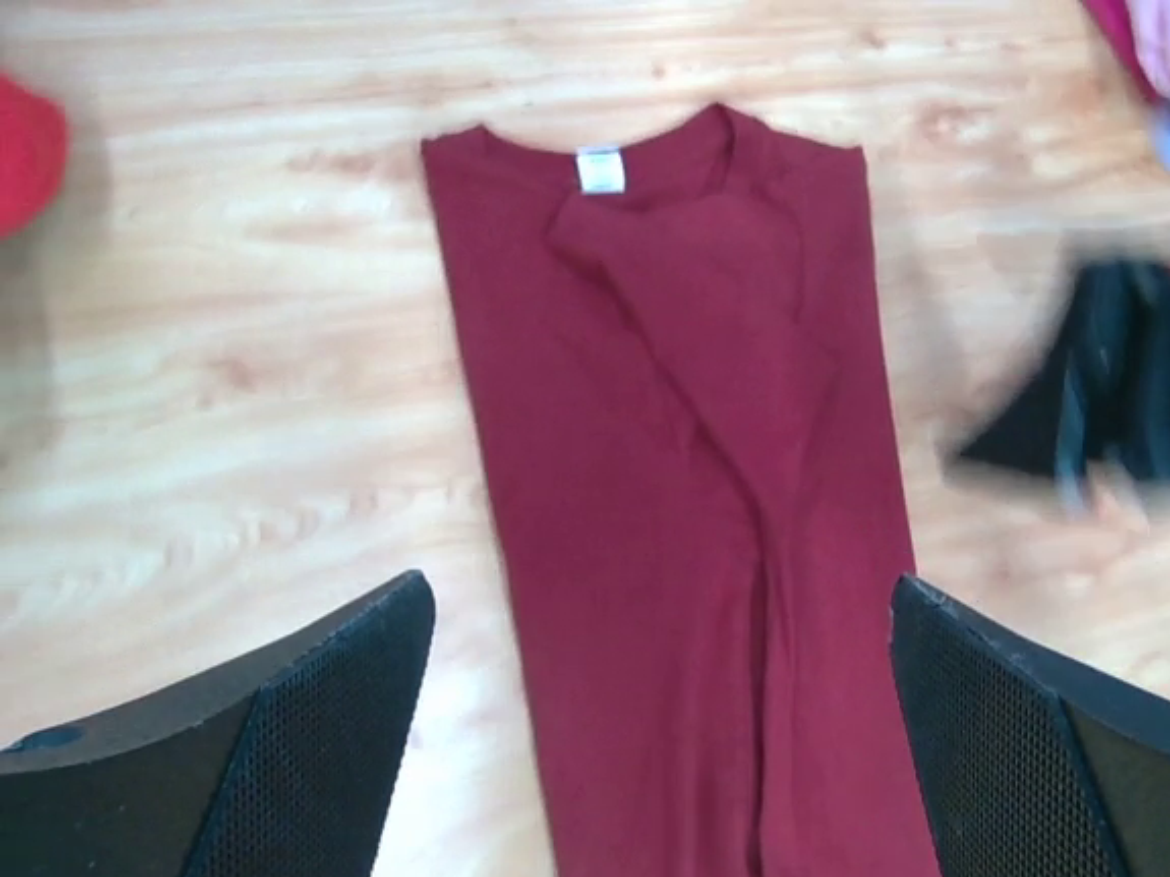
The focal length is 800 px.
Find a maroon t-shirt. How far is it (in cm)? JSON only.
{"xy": [694, 570], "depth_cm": 43.9}
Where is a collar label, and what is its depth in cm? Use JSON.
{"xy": [597, 169], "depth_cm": 46.0}
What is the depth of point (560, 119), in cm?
46.1
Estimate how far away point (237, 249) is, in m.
0.41
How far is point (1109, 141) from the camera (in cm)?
54.3
